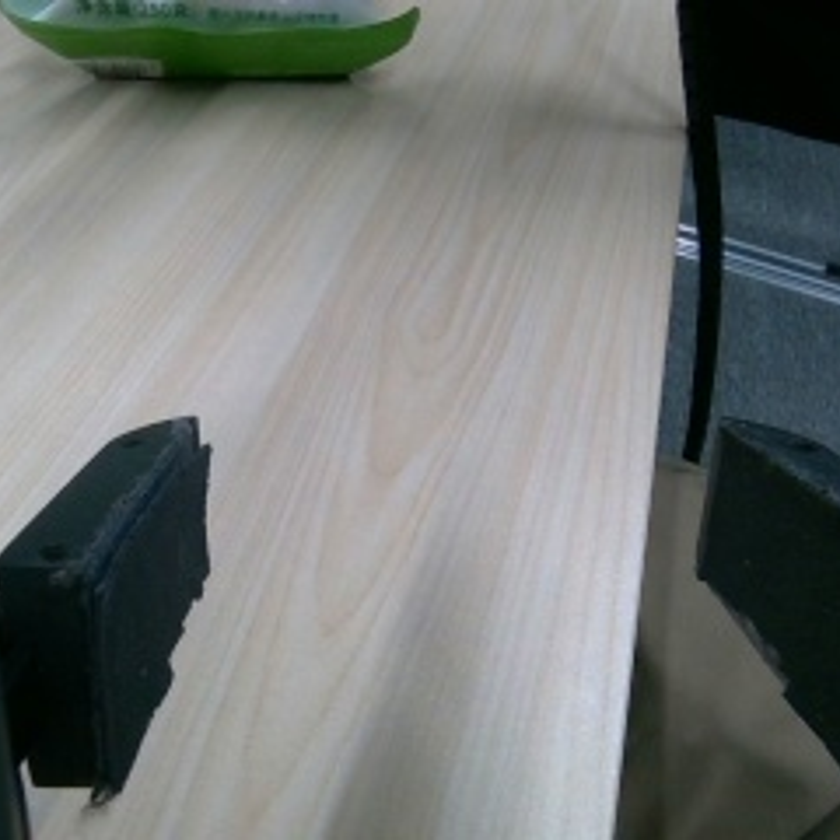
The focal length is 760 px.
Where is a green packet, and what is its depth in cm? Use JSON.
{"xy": [134, 40], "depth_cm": 26.9}
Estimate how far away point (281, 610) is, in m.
0.171
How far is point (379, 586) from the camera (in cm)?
17.8
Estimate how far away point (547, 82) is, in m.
0.330
